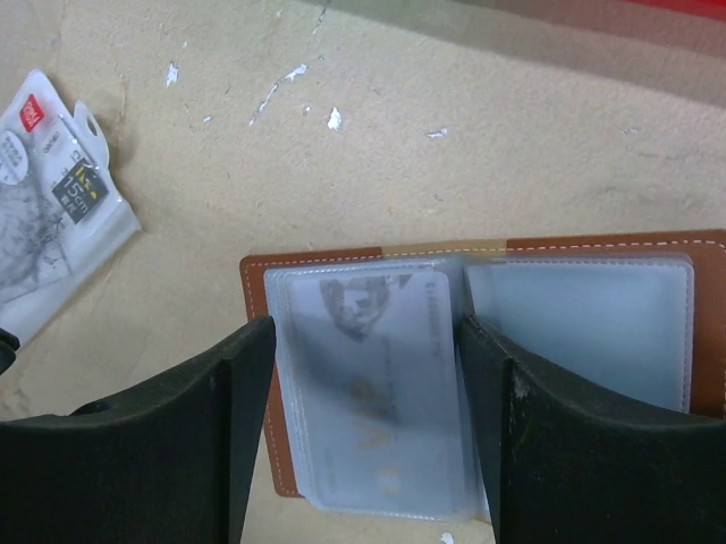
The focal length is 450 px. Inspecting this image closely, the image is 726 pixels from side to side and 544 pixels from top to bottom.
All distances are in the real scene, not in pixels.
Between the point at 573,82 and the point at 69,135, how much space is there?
0.197 metres

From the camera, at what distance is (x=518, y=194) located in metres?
0.140

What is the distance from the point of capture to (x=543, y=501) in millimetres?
81

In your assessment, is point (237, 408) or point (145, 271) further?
point (145, 271)

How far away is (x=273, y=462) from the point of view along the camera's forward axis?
19.3 cm

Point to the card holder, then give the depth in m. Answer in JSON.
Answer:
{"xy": [580, 330], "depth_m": 0.136}

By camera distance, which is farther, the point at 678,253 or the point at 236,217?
the point at 236,217

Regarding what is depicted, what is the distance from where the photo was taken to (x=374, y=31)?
0.472 ft

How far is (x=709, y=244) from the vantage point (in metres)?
0.125

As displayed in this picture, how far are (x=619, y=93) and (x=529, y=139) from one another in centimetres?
2.7

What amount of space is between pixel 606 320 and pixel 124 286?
196 mm

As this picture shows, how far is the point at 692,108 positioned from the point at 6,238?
11.12 inches

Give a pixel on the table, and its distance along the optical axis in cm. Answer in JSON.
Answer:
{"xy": [511, 135], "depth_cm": 13.7}

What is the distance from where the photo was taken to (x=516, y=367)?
0.321ft

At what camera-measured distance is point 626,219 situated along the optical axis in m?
0.132

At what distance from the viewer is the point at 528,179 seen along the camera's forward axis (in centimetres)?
13.8

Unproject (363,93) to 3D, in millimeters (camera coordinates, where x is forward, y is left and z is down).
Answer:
(149, 2, -62)

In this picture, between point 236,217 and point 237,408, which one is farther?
point 236,217

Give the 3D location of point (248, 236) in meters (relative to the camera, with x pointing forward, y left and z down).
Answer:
(0.175, 0.048, -0.016)
